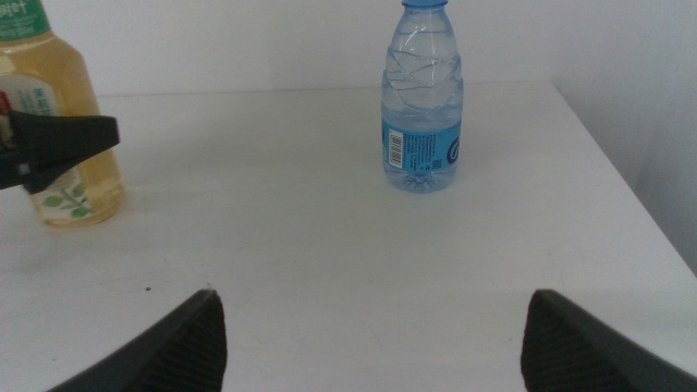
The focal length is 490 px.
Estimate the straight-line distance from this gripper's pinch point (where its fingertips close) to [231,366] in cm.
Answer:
20.1

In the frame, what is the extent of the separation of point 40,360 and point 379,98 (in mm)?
427

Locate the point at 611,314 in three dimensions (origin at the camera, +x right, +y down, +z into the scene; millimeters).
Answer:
(164, 74, 310)

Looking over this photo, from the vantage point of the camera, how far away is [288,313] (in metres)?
0.323

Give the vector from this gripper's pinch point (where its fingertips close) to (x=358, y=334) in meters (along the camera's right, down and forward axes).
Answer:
(0.000, 0.055, 0.188)

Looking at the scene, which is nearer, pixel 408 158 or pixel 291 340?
pixel 291 340

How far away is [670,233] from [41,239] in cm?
66.1

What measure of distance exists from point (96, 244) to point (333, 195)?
7.61 inches

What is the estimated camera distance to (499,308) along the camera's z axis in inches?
12.55

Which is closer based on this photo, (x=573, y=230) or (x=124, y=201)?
(x=573, y=230)

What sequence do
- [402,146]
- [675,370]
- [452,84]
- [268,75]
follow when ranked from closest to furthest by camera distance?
[675,370]
[452,84]
[402,146]
[268,75]

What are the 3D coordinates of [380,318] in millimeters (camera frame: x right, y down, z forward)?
(20, 79, 316)

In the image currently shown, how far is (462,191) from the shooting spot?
42.7 centimetres

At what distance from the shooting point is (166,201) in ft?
1.416

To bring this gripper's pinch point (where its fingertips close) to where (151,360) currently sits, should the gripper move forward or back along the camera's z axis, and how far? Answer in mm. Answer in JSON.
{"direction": "back", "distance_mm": 36}

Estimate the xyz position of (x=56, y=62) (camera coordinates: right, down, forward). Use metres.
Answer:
(-0.196, -0.089, 0.331)

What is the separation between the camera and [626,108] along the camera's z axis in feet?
2.042

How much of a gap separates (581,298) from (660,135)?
1.328ft

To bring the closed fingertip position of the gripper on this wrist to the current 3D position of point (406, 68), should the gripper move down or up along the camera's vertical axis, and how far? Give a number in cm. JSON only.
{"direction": "up", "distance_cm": 12.6}

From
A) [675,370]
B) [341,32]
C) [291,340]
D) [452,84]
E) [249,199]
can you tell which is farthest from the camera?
[341,32]

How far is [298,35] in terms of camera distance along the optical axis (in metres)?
0.588

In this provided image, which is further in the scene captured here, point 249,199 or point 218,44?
point 218,44

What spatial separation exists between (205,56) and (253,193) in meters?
0.258

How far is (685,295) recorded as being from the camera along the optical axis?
0.319 m

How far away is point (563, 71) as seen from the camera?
59.9cm

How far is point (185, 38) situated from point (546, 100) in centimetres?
43.1

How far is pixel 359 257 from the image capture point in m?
0.363
